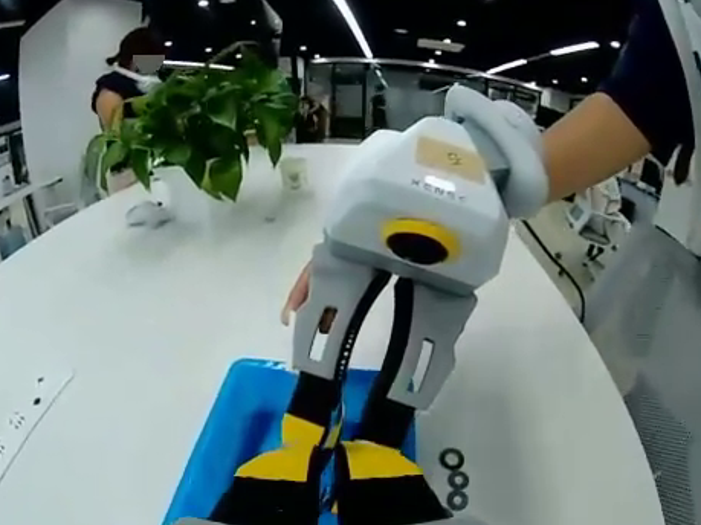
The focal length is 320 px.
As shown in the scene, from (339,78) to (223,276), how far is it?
6.300 meters

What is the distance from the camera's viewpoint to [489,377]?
26.6cm

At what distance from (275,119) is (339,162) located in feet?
2.258

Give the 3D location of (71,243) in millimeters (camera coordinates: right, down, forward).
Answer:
(-616, -65, 519)

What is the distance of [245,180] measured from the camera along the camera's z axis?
89.3cm

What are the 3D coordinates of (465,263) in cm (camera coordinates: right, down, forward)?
(4.2, 0.0, 11.4)

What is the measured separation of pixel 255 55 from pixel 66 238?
59.2cm

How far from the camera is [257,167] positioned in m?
1.074

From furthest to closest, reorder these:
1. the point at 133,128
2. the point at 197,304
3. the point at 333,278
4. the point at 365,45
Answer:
the point at 365,45 > the point at 133,128 > the point at 197,304 > the point at 333,278

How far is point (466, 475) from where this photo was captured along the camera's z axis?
0.180 meters

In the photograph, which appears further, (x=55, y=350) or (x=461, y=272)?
(x=55, y=350)

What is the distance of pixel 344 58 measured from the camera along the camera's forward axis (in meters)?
5.350

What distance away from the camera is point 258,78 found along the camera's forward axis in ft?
1.657

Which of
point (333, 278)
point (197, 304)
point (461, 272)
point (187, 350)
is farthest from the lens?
point (197, 304)

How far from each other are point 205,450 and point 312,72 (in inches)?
261.70

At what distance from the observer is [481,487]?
0.170 m

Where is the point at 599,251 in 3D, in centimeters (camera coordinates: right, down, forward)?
(195.3, -15.6, 197.5)

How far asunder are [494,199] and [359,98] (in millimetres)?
6447

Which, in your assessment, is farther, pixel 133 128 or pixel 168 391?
pixel 133 128

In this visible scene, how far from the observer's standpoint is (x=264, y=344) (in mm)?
296

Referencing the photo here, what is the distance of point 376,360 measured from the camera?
0.937 ft

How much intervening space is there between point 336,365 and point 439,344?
50mm

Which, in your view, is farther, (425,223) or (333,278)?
(333,278)
